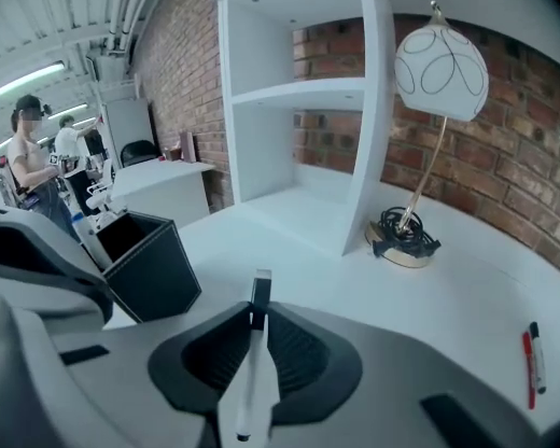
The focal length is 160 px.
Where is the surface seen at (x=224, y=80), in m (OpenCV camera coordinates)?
(-0.108, -0.299, 0.256)

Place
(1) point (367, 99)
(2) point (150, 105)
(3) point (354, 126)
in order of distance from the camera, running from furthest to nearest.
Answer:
(2) point (150, 105) > (3) point (354, 126) > (1) point (367, 99)

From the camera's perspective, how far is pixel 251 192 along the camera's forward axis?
1.365 feet

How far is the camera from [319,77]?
392mm

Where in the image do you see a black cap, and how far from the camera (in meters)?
(260, 298), 0.112 meters

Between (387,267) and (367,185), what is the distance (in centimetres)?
14.0

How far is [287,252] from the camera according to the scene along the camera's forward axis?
278mm

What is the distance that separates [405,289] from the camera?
211mm

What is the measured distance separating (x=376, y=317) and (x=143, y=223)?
0.304m

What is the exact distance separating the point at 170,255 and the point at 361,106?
1.269ft

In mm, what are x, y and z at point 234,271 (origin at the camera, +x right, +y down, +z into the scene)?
(-69, 74, 235)

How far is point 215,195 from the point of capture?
110.9 centimetres

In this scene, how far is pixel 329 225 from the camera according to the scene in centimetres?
33.9

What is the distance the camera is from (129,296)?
9.4 cm

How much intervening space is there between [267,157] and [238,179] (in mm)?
109

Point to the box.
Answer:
(147,261)

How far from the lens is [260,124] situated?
35.2cm

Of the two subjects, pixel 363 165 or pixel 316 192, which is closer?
pixel 363 165

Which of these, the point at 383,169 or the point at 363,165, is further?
the point at 383,169
